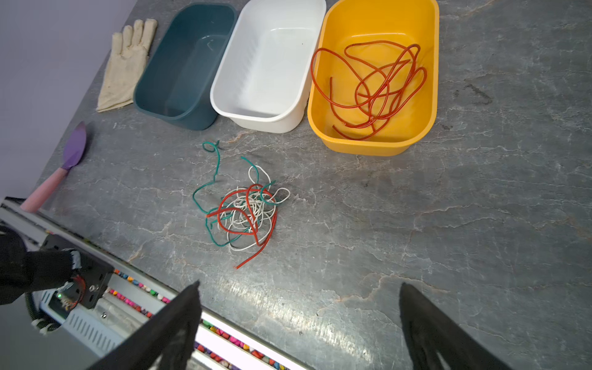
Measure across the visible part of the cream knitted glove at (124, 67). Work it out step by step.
True size ≈ 25.0 cm
Opposite edges: (113, 109), (137, 19)
Apparent size = sqrt((137 - 113)^2 + (109 - 19)^2) = 93 px
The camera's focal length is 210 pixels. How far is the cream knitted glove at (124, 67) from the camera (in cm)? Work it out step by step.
Distance from the camera = focal length * true size / apparent size = 210 * 25.0 / 93 = 56.5 cm
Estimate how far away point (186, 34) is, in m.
0.457
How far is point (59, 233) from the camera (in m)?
0.440
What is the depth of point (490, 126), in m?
0.295
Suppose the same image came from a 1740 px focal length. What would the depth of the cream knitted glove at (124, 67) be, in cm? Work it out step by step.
Distance from the camera = focal length * true size / apparent size = 1740 * 25.0 / 93 = 467.7 cm
